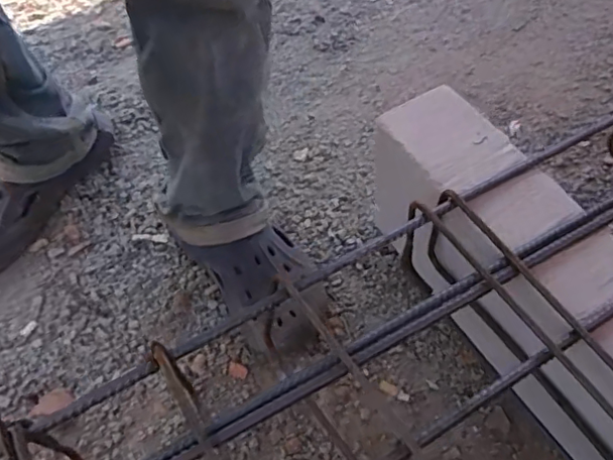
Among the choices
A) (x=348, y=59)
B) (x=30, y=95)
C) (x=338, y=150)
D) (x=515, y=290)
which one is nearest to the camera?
(x=515, y=290)

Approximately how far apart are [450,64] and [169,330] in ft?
1.92

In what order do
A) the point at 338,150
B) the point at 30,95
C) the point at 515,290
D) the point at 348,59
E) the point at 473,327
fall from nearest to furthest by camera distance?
the point at 515,290
the point at 473,327
the point at 30,95
the point at 338,150
the point at 348,59

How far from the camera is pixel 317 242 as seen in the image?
772 mm

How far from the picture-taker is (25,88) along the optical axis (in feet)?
2.33

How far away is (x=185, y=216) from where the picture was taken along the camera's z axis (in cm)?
66.5

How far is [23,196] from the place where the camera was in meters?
0.79

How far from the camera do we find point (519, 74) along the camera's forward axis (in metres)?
0.92

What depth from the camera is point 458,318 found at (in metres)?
0.60

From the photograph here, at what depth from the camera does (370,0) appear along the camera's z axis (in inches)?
40.70

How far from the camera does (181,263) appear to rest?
76.8 cm

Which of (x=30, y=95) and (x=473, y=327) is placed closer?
(x=473, y=327)

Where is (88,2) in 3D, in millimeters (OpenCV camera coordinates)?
(-366, -391, 1075)

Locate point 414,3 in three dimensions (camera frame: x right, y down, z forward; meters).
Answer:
(0.194, -0.404, 1.030)

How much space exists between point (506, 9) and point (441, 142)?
1.829ft

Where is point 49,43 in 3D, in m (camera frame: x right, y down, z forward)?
(-0.402, -0.300, 1.019)

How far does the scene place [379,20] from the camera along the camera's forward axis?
1.01m

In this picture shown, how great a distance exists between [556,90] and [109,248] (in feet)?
2.25

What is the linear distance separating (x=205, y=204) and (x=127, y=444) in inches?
10.26

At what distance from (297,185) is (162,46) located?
1.054 ft

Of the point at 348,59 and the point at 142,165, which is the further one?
the point at 348,59

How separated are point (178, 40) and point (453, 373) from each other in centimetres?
44.6

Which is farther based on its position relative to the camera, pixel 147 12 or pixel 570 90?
pixel 570 90
